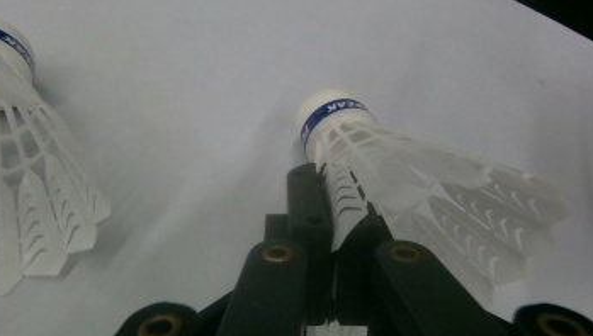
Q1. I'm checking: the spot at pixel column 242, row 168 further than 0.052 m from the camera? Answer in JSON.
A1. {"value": true}

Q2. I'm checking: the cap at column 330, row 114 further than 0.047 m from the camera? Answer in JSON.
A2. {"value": true}

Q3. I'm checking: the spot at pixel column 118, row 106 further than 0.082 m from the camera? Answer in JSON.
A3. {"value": true}

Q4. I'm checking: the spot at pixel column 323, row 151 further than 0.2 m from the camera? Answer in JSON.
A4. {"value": false}

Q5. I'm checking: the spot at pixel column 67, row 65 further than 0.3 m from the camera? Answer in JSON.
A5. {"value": false}

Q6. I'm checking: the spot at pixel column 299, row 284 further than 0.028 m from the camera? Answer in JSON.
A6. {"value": true}

